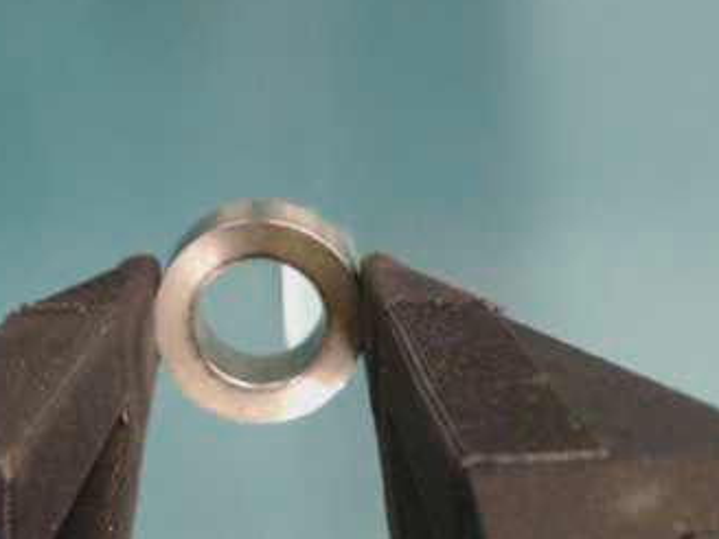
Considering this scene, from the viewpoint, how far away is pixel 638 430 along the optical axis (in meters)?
0.087

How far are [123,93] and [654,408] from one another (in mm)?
137

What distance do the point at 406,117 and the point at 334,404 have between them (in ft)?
0.150

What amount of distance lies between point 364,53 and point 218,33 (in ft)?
0.075

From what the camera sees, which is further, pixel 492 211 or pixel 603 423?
pixel 492 211

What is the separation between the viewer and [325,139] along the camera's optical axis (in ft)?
0.702

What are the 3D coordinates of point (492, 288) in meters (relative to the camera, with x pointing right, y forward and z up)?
(0.020, 0.217, -0.003)

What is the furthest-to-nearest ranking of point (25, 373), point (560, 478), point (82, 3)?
point (82, 3) > point (25, 373) > point (560, 478)

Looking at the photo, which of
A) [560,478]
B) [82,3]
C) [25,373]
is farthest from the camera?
[82,3]

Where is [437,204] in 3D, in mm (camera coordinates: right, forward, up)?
(12, 215, 10)

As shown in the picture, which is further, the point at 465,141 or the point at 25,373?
the point at 465,141

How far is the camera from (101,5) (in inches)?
8.31

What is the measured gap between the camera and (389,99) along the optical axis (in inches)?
8.42

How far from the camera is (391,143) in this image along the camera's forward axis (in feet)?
0.703

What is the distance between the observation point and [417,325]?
0.386ft

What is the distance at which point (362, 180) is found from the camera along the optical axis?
21.5cm

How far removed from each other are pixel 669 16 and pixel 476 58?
3.0cm

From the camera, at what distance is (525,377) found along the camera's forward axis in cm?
10.0

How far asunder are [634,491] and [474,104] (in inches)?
5.58

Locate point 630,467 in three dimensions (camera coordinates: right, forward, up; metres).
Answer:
(0.015, 0.080, -0.011)

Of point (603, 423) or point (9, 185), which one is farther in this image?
point (9, 185)

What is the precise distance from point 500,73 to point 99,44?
62 millimetres

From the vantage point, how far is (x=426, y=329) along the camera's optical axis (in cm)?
11.6
